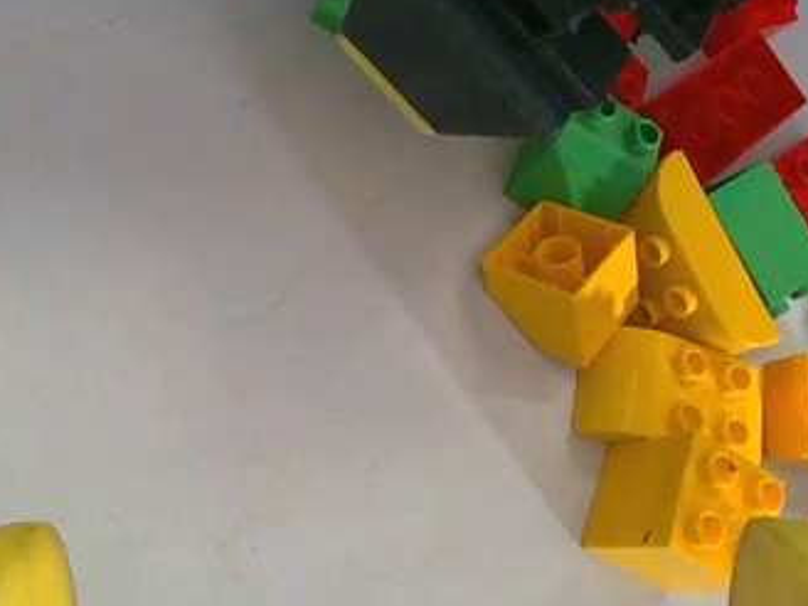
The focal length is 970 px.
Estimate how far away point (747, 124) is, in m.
0.319
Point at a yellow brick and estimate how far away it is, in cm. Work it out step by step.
Location: (656, 385)
Opposite edges: (580, 378), (760, 404)
Size in pixels = sqrt((760 - 580)^2 + (404 - 378)^2) = 182 px
True size: about 5.5 cm
Distance = focal length * true size / size in pixels = 970 * 5.5 / 182 = 29.3 cm
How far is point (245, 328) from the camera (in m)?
0.251
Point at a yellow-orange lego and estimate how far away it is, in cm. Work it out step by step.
Location: (562, 274)
Opposite edges: (512, 232), (622, 320)
Size in pixels = sqrt((622 - 512)^2 + (320 - 232)^2) = 141 px
True size: about 4.0 cm
Distance = focal length * true size / size in pixels = 970 * 4.0 / 141 = 27.5 cm
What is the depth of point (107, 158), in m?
0.251
